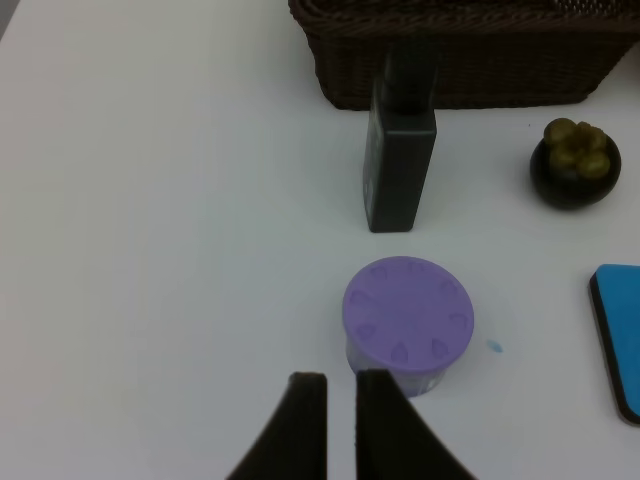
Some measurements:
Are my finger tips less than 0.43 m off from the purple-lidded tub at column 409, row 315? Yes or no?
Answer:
Yes.
